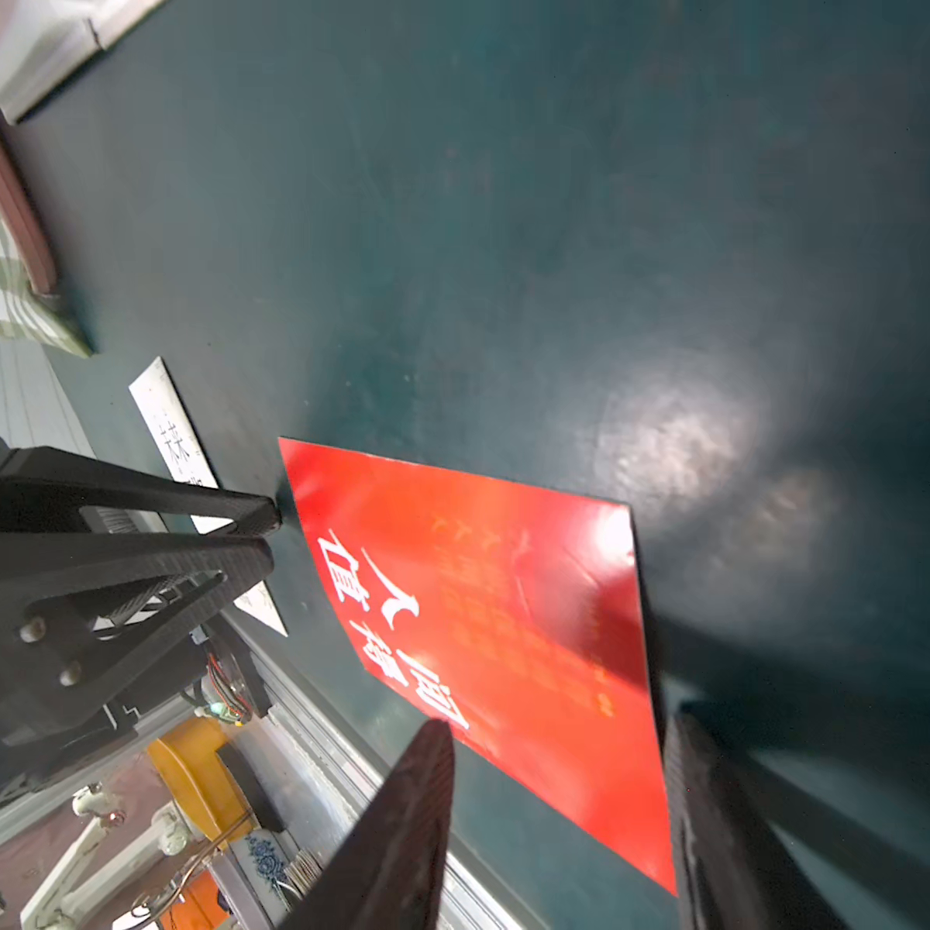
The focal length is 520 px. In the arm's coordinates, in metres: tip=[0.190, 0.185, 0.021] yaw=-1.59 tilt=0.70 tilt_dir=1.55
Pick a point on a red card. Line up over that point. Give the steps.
Red card: pixel (480, 576)
Where the gripper would land: (606, 683)
Gap right in the picture ≈ -0.037 m
Gap up in the picture ≈ 0.007 m
Picture right, in the arm's axes = (cos(yaw), sin(yaw)) = (cos(-1.59), sin(-1.59)) = (-0.019, -1.000)
Picture up, in the arm's axes = (-sin(yaw), cos(yaw)) = (1.000, -0.019)
Move = gap right · picture right + gap up · picture up = -0.037 · (-0.019, -1.000) + 0.007 · (1.000, -0.019) = (0.008, 0.037) m
Target = tip + move = (0.190, 0.185) + (0.008, 0.037) = (0.198, 0.222) m
Length of the move = √(0.008² + 0.037²) = 0.038 m
Lined up to begin with (within 0.02 m)? 0.038 ≥ 0.02, so no
